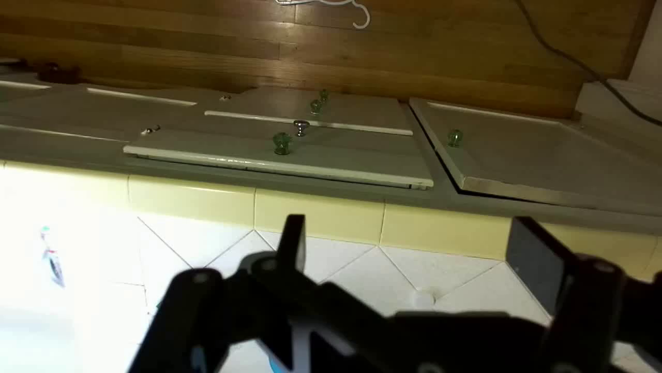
- I want to know how far pixel (302, 64) is from the camera. No need to be exact. Tell me briefly.
- The camera is separated from pixel (302, 64) by 130 centimeters.
- how much further is pixel (165, 45) than pixel (536, 251) from the cam
No need to be exact. Use a full sentence.
- Along the depth axis, pixel (165, 45) lies beyond pixel (536, 251) by 118 centimeters.
- Pixel (533, 17) is how far from the camera? No need to be exact. Tell me briefly.
- Looking through the camera, pixel (533, 17) is about 118 centimeters away.
- Given 20 centimeters, is pixel (388, 228) nearer the camera than that?
- no
- Camera-to-pixel (419, 210) range? No need to be exact. Tell me briefly.
- The scene depth at pixel (419, 210) is 44 centimeters.
- For this image, determine the depth of pixel (62, 159). No need to be exact. Use a full sentence.
- From the viewpoint of this photo, pixel (62, 159) is 48 centimeters away.
